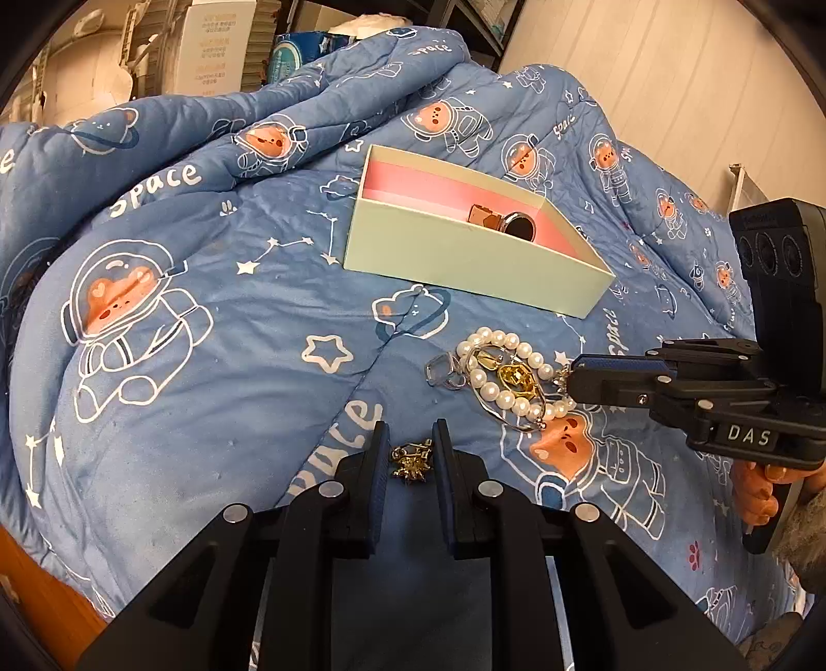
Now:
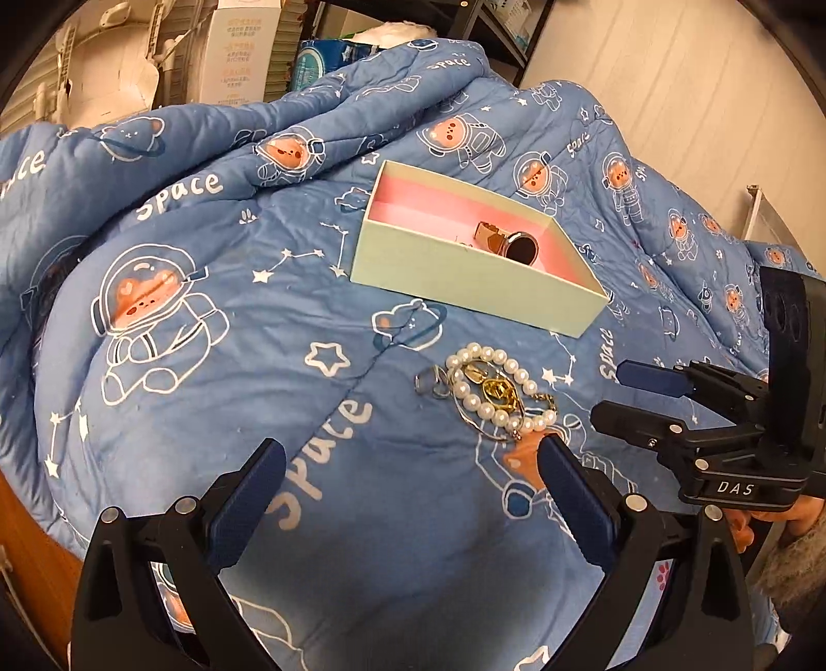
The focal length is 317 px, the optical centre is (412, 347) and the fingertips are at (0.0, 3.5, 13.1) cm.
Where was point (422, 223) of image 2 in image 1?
[416, 205]
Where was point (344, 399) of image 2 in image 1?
[350, 398]
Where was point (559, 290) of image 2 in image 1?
[564, 268]
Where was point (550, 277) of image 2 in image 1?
[555, 254]
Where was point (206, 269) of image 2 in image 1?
[185, 263]
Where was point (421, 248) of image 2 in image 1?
[420, 227]
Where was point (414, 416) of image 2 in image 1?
[430, 411]
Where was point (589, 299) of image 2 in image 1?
[594, 276]
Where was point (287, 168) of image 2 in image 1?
[268, 157]
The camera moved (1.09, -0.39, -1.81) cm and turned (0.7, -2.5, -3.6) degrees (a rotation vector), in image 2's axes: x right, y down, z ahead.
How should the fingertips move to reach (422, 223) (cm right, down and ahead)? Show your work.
Same point in image 1: (416, 205)
Lens distortion: too large to triangulate
Estimated depth ≈ 29.8 cm
Right of the camera ≈ 1.0 cm
Down from the camera ≈ -12.3 cm
Offset = (right, down, depth) − fingertips = (1.0, -12.3, 29.8) − (0.0, 3.5, 13.1) = (1.0, -15.8, 16.7) cm
Between the fingers? no
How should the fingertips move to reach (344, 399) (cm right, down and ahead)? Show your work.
Same point in image 1: (350, 398)
Lens distortion: small
Without the rotation = (350, 398) rotated by (-0.7, 2.5, 3.6) degrees = (361, 398)
Shift in x = 361 − 344 = 17 px
Pixels from centre = 361 − 412 = -51 px
Depth = (focal length × move right − pixels from centre × move ahead) ÷ shift = (317 × 1.09 − (-51) × (-1.81)) ÷ 17 = (345.53 − 92.31) ÷ 17 = 253.22 ÷ 17 = 14.9 cm
Right of the camera = (x − centre x) × depth ÷ focal length = (344 − 412) × 14.9 ÷ 317 = -3.2 cm
Down from the camera = (y − centre y) × depth ÷ focal length = (399 − 347) × 14.9 ÷ 317 = 2.4 cm
Offset = (right, down, depth) − fingertips = (-3.2, 2.4, 14.9) − (0.0, 3.5, 13.1) = (-3.2, -1.1, 1.8) cm
Between the fingers? no
